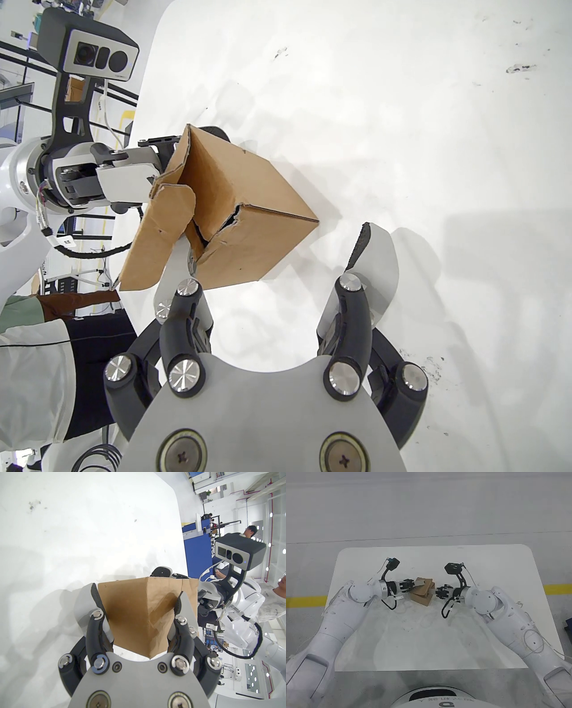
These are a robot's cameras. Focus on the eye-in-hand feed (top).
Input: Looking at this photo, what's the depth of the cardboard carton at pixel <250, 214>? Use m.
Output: 0.116 metres
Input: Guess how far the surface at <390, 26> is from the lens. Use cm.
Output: 13.2 centimetres
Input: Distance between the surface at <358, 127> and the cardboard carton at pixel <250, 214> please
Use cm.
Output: 10.0 centimetres
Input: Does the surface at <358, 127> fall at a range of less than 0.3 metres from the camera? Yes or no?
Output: yes
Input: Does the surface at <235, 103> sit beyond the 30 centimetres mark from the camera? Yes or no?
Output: no
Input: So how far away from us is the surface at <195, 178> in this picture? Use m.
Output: 0.132 metres
